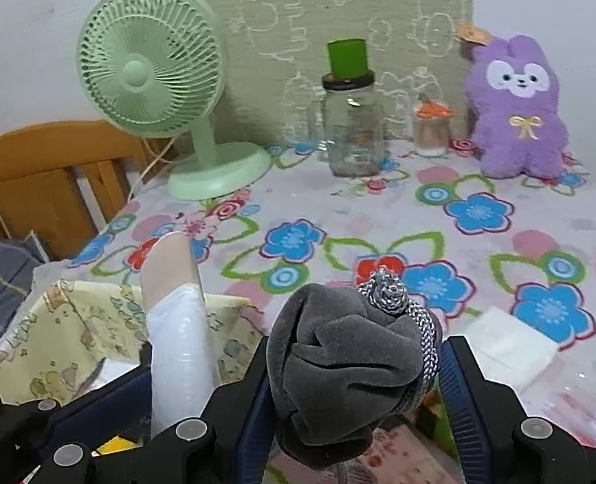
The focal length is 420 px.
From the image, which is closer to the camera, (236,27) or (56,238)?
(236,27)

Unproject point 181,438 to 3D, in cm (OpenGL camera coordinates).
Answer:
(-2.5, -4.0, -7.8)

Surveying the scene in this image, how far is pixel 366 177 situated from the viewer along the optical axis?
584 mm

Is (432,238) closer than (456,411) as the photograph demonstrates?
No

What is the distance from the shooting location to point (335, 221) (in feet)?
1.65

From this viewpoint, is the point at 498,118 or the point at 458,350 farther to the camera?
the point at 498,118

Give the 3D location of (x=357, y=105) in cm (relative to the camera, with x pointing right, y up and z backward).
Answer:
(7.5, 17.9, -53.3)

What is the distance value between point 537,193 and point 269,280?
353 mm

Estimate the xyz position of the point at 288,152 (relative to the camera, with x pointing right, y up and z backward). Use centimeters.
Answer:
(-1.8, 15.1, -70.9)

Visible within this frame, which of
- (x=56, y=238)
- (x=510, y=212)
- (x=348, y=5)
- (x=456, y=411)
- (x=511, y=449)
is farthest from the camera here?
(x=56, y=238)

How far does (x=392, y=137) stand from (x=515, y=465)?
2.202 feet

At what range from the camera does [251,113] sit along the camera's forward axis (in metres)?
0.73

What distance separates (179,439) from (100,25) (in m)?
0.55

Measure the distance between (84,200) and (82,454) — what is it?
1.00 meters

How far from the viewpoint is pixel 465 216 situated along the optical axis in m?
0.46

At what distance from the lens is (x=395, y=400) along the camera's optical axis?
9.4cm

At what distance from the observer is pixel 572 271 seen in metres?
0.35

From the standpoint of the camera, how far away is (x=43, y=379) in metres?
0.29

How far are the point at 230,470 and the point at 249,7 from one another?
27.36 inches

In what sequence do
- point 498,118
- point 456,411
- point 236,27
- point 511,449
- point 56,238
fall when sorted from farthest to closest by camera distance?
point 56,238 > point 236,27 > point 498,118 > point 456,411 > point 511,449

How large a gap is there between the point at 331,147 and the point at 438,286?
274 millimetres

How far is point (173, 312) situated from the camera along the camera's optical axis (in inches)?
6.51

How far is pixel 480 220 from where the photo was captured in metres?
0.45
